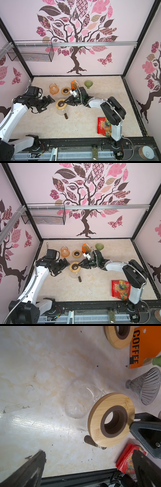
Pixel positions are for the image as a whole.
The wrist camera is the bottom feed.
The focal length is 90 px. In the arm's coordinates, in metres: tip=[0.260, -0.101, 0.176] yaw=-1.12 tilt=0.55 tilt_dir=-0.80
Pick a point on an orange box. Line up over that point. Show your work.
Orange box: pixel (154, 343)
Where the gripper would land: (53, 407)
Error right in the image ≈ 0.263 m
Error up in the image ≈ 0.151 m
Image right, in the arm's axes = (cos(yaw), sin(yaw)) = (cos(-1.12), sin(-1.12)) = (0.436, -0.900)
Image up, in the arm's axes = (-sin(yaw), cos(yaw)) = (0.900, 0.436)
Move = error right * image right + error up * image up = 0.263 * (0.436, -0.900) + 0.151 * (0.900, 0.436) = (0.251, -0.171) m
Goal = tip + move = (0.260, -0.101) + (0.251, -0.171) = (0.511, -0.272) m
Length of the move = sqrt(0.251^2 + (-0.171)^2) = 0.304 m
Lined up to begin with (within 0.02 m)? 0.304 >= 0.02, so no
